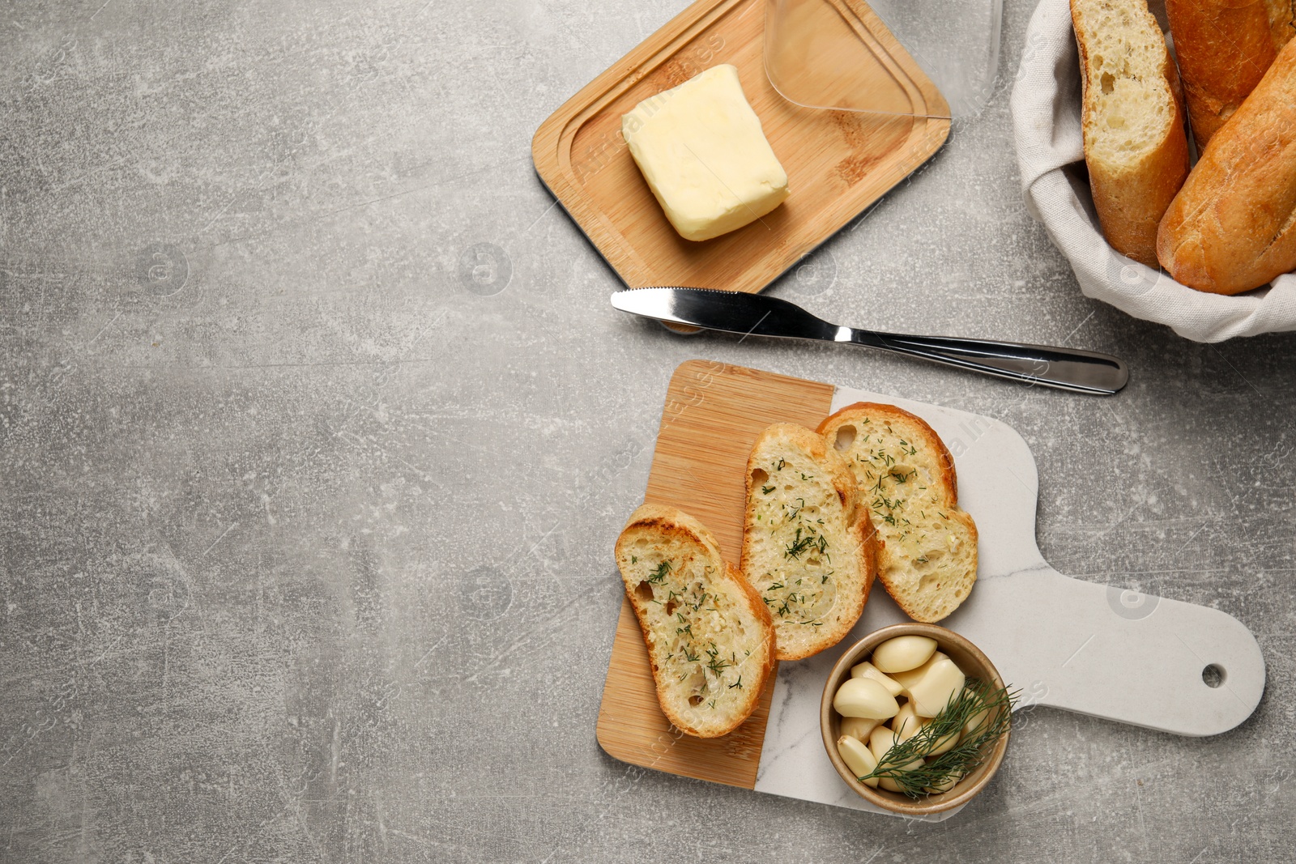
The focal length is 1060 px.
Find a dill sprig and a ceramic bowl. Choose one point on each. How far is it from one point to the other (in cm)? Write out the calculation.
Dill sprig: pixel (944, 731), depth ≈ 41.7 cm
Ceramic bowl: pixel (833, 719), depth ≈ 43.4 cm
Offset across the image ≈ 4.0 cm
Depth offset = 43.4 − 41.7 = 1.7 cm
Total distance = √(offset across the image² + depth offset²) = √(4.0² + 1.7²) = 4.3 cm
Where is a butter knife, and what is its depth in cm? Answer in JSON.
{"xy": [915, 346], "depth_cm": 46.5}
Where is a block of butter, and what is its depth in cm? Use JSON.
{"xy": [705, 155], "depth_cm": 45.0}
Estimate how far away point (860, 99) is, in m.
0.47
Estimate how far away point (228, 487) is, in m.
0.48
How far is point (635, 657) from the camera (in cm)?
46.1
